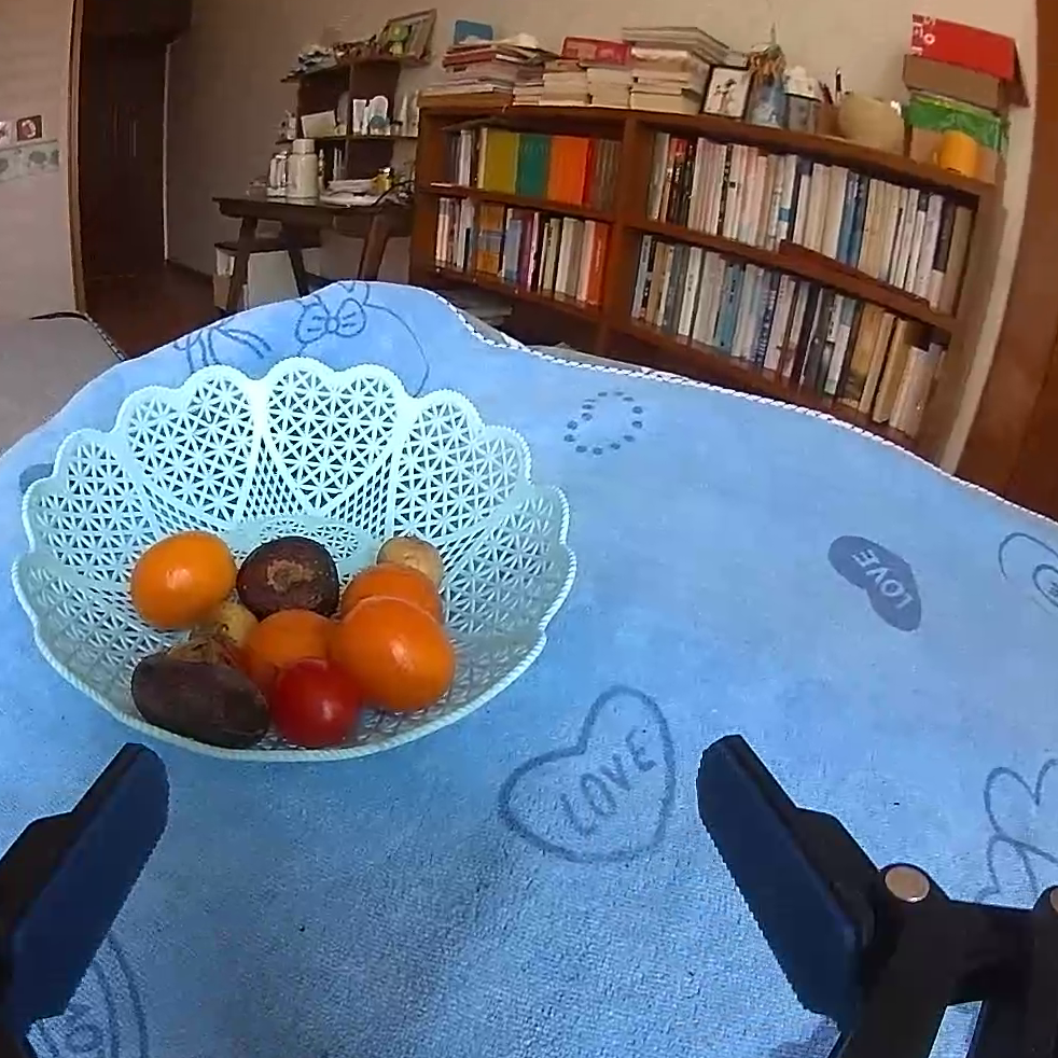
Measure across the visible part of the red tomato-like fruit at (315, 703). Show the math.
Real size ≈ 2.7 cm
Endpoints: (315, 659), (315, 747)
Size in pixels = 747 - 659 = 88 px
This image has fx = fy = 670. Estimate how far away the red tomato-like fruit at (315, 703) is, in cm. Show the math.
Distance = focal length * real size / size in pixels = 670 * 2.7 / 88 = 20.6 cm
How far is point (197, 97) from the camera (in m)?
3.754
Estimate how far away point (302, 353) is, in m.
0.384
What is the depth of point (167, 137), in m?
4.433
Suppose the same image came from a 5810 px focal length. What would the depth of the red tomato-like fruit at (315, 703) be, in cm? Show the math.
Distance = focal length * real size / size in pixels = 5810 * 2.7 / 88 = 178.3 cm
